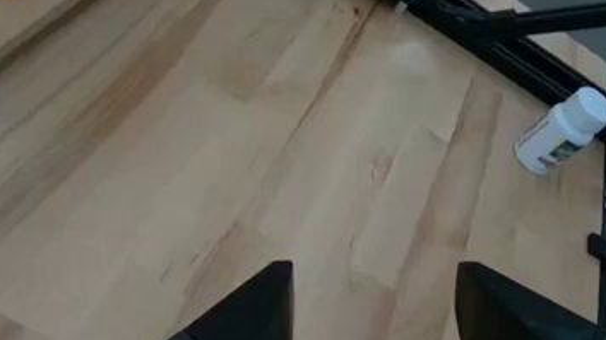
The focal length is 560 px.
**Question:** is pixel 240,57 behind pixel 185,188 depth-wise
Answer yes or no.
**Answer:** yes

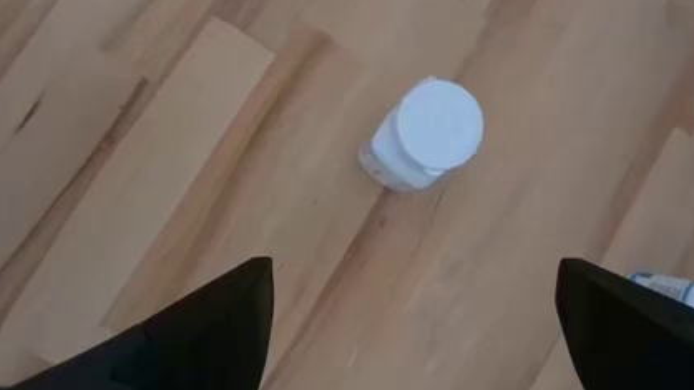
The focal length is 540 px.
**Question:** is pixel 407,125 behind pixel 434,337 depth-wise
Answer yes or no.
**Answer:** no

